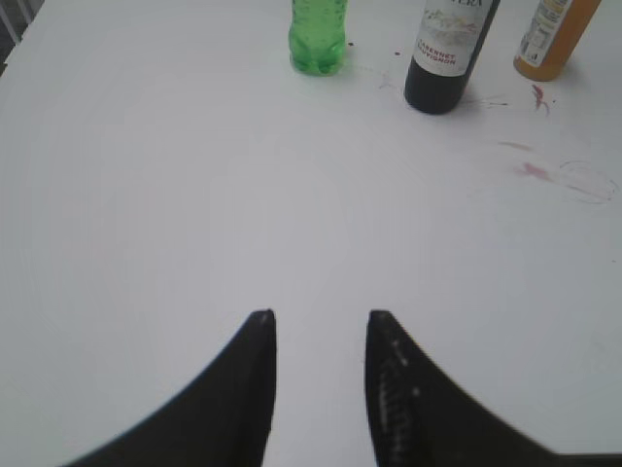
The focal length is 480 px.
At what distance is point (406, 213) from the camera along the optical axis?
1.233 ft

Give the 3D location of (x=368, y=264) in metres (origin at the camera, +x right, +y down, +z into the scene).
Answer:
(0.039, 0.032, 0.343)

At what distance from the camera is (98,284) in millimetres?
320

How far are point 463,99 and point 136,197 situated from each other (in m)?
0.318

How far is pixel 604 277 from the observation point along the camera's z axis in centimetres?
34.9

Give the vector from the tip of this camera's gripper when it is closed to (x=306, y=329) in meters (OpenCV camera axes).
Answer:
(-0.007, 0.039, 0.189)

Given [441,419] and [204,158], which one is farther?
[204,158]

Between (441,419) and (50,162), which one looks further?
(50,162)

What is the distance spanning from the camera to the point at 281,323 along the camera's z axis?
310 mm

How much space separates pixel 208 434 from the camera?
0.068 m

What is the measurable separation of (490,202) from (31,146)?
379 mm

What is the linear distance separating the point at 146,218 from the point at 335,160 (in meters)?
0.161

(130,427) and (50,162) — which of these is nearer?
(130,427)

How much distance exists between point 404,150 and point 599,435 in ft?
0.821

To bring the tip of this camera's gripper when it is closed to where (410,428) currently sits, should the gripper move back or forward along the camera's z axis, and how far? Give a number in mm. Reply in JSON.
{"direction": "back", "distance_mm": 49}

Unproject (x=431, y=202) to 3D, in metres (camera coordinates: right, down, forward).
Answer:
(0.095, -0.014, 0.385)

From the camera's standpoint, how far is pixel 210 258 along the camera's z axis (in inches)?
13.33

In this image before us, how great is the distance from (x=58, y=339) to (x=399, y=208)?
0.831ft

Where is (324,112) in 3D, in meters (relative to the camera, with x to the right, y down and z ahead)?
(0.009, -0.101, 0.448)

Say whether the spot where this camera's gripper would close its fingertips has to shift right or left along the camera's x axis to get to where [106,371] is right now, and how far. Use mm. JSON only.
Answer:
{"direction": "left", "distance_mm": 125}

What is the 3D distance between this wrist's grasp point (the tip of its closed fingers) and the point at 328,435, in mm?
173

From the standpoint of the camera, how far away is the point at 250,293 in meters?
0.323

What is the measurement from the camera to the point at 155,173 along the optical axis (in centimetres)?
38.7

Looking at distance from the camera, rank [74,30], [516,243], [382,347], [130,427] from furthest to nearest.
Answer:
[74,30] > [516,243] > [130,427] > [382,347]

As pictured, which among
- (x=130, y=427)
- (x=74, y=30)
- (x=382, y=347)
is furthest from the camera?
(x=74, y=30)

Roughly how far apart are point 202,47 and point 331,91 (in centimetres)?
15.0

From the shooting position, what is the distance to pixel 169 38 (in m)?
0.510
